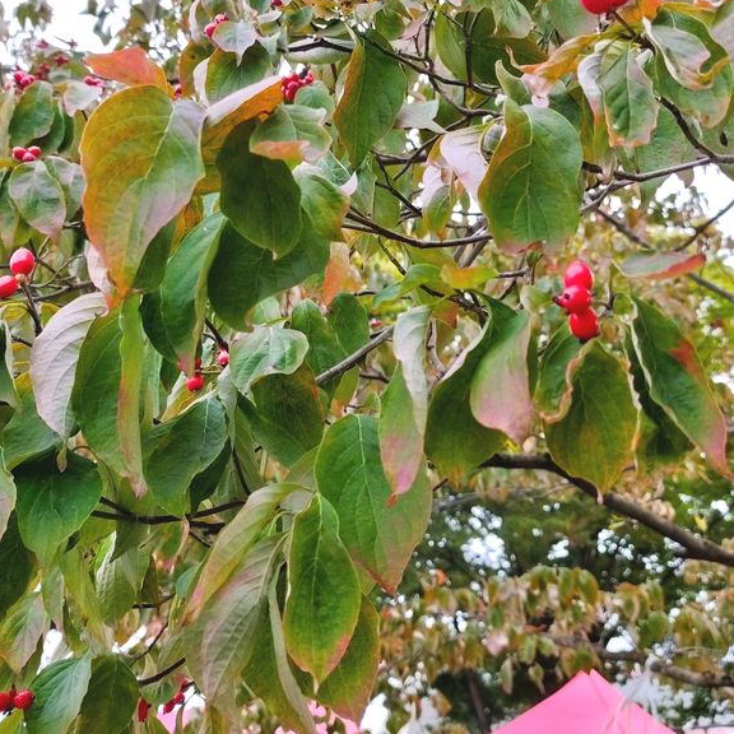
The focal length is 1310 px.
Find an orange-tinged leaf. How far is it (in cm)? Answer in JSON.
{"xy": [128, 68], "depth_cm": 56.7}
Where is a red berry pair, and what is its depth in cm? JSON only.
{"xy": [579, 301], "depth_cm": 52.4}
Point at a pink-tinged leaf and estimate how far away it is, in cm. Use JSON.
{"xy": [136, 173], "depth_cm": 51.3}
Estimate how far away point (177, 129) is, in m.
0.529
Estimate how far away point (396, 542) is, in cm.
54.1
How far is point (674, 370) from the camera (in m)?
0.516
